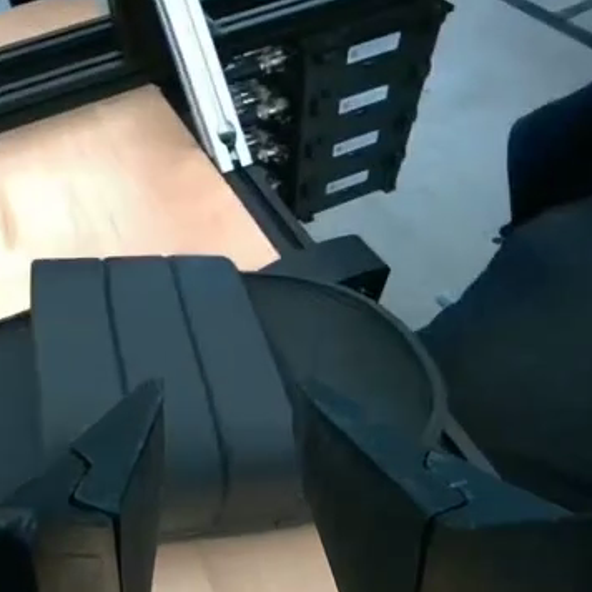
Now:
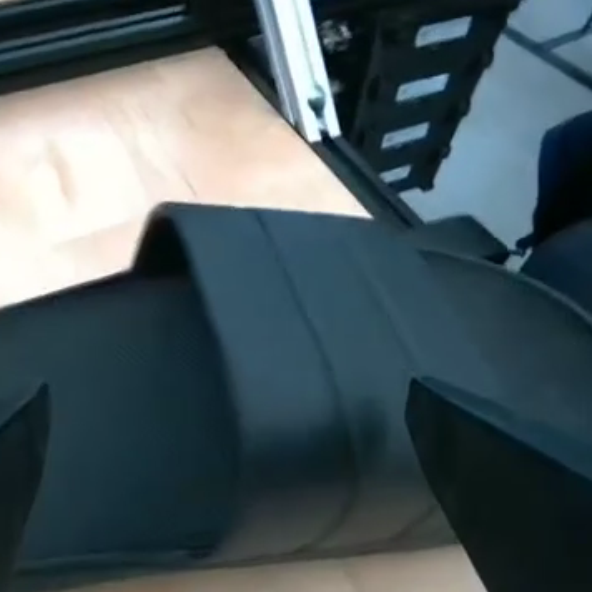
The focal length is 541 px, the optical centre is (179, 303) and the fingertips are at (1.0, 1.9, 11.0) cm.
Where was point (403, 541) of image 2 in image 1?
[221, 525]
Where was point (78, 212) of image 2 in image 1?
[16, 250]
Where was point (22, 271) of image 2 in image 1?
out of view
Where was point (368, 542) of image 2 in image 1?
[192, 527]
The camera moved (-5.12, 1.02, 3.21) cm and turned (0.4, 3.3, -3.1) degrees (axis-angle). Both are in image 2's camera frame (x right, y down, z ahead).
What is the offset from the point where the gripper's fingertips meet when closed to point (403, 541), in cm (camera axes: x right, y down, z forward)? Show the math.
Match in image 1: (221, 525)
Lens distortion: small
Without the rotation = (221, 525) rotated by (-0.4, -3.3, 3.1) degrees = (178, 530)
Disparity in x = 178 - 403 = -225 px
Pixels from centre = 178 - 179 = -1 px
Depth = (focal length * move right - pixels from centre * move ahead) / disparity = (541 * (-5.12) - (-1) * 3.21) / (-225) = (-2769.92 - (-3.21)) / (-225) = -2766.71 / (-225) = 12.3 cm
Right of the camera = (x - centre x) * depth / focal length = (403 - 179) * 12.3 / 541 = 5.1 cm
Down from the camera = (y - centre y) * depth / focal length = (541 - 303) * 12.3 / 541 = 5.4 cm
From the fingertips = (right, down, depth) - fingertips = (5.1, 5.4, 12.3) - (1.0, 1.9, 11.0) = (4.1, 3.5, 1.3) cm
Between the fingers? no
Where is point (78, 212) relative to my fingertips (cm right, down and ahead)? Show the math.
Match in image 1: (16, 250)
Lens distortion: small
Without the rotation = (16, 250) rotated by (-0.4, -3.3, 3.1) degrees = (-15, 243)
Disparity in x = -15 - 78 = -93 px
Pixels from centre = -15 - 179 = -194 px
Depth = (focal length * move right - pixels from centre * move ahead) / disparity = (541 * (-5.12) - (-194) * 3.21) / (-93) = (-2769.92 - (-622.74)) / (-93) = -2147.18 / (-93) = 23.1 cm
Right of the camera = (x - centre x) * depth / focal length = (78 - 179) * 23.1 / 541 = -4.3 cm
Down from the camera = (y - centre y) * depth / focal length = (212 - 303) * 23.1 / 541 = -3.9 cm
From the fingertips = (right, down, depth) - fingertips = (-4.3, -3.9, 23.1) - (1.0, 1.9, 11.0) = (-5.3, -5.8, 12.1) cm
Between the fingers? no
